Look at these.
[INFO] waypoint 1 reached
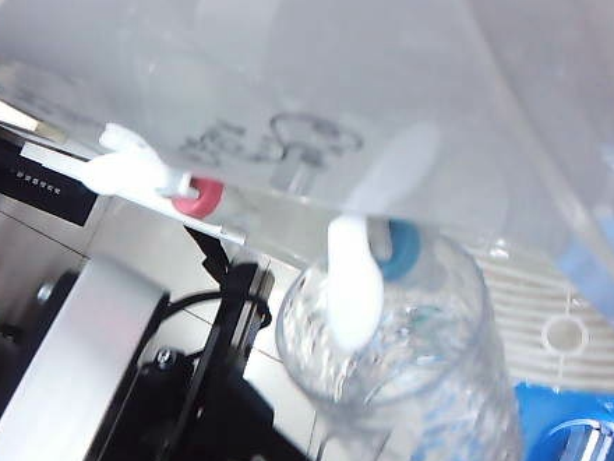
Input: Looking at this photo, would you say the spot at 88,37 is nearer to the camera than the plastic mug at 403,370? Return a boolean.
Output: True
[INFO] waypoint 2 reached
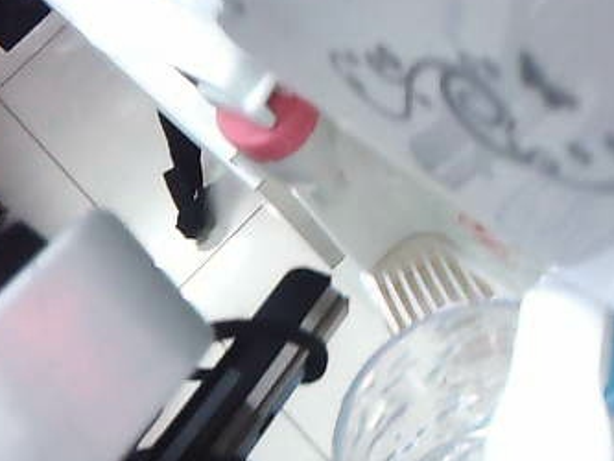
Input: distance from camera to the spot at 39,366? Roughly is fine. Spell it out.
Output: Nine centimetres.
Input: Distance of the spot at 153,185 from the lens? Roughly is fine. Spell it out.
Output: One hundred thirty-six centimetres.
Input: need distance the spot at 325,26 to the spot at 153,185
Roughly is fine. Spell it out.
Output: One hundred twenty-seven centimetres.
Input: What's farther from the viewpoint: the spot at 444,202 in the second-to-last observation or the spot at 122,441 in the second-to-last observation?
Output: The spot at 122,441 in the second-to-last observation.
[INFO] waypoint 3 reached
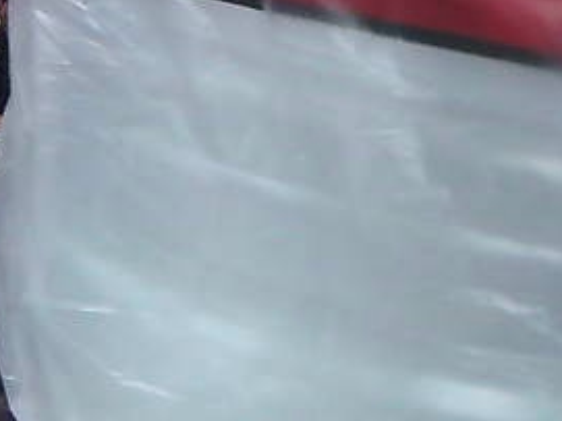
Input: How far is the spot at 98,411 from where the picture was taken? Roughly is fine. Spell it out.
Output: Twenty-five centimetres.
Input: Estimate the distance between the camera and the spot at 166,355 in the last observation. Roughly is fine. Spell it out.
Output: Twenty-three centimetres.
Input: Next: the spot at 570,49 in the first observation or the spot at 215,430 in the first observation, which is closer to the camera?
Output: The spot at 570,49 in the first observation.
